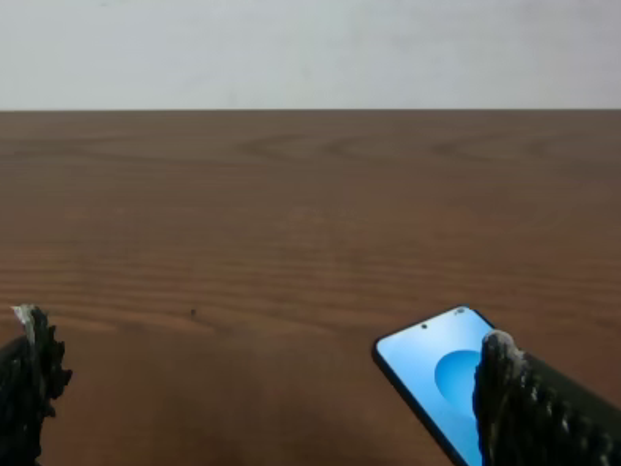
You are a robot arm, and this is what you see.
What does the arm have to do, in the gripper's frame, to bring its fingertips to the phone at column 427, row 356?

3.5 inches to the right / 5.6 inches down / 5.9 inches forward

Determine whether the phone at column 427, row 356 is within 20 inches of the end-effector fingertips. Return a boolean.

true

